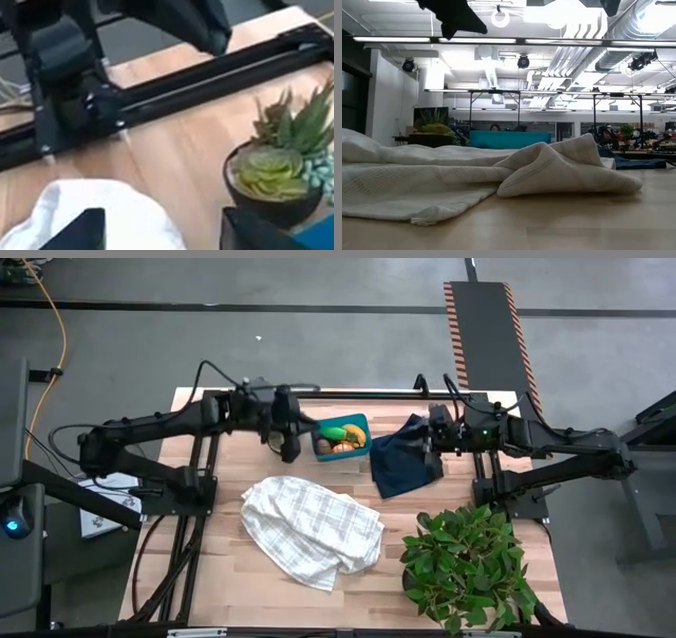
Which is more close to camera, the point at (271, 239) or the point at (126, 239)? the point at (271, 239)
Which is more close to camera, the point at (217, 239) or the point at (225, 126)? the point at (217, 239)
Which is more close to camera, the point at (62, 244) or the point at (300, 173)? the point at (62, 244)
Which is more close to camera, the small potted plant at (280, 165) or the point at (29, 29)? the point at (29, 29)
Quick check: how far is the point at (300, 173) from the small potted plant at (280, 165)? 0.021 m
